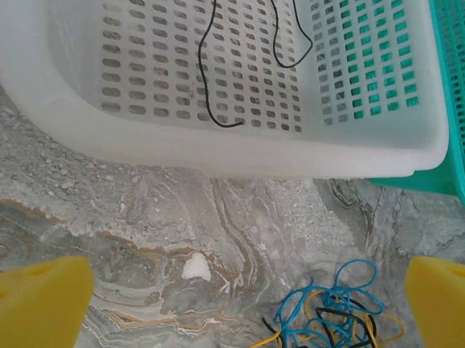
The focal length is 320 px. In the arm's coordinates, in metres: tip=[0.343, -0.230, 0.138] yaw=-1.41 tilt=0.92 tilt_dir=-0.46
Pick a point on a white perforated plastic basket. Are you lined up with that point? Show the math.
White perforated plastic basket: at (93, 41)
Spot straight below the gripper: (126, 256)
Offset right in the image ~ -0.035 m
Offset up in the image ~ 0.127 m
Image right, in the arm's axes = (cos(yaw), sin(yaw)) = (cos(-1.41), sin(-1.41)) = (0.160, -0.987)
Image up, in the arm's axes = (-sin(yaw), cos(yaw)) = (0.987, 0.160)
Move = offset right * image right + offset up * image up = -0.035 * (0.160, -0.987) + 0.127 * (0.987, 0.160) = (0.120, 0.055) m
Goal = tip + move = (0.343, -0.230) + (0.120, 0.055) = (0.463, -0.175) m
Length of the move = sqrt(0.120**2 + 0.055**2) = 0.132 m
Lined up (within 0.02 m)? 0.132 >= 0.02, so no
